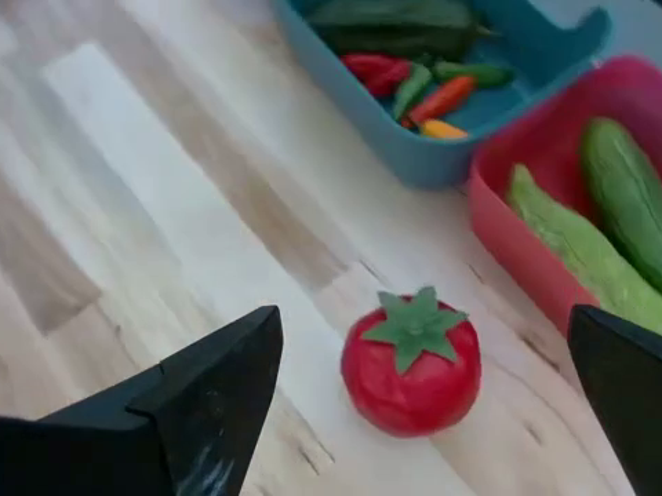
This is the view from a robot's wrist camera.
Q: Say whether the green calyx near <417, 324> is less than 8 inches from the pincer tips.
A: yep
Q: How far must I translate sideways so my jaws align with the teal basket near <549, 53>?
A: 3.7 inches to the right
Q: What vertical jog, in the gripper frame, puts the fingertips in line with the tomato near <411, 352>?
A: 2.1 inches down
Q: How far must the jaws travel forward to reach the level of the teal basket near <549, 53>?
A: 8.5 inches
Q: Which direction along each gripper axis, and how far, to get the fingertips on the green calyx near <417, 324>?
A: 0.1 inches to the right, then 1.8 inches down, then 3.2 inches forward
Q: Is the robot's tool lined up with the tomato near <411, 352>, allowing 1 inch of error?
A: nope
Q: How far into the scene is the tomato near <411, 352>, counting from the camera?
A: 7.6 inches
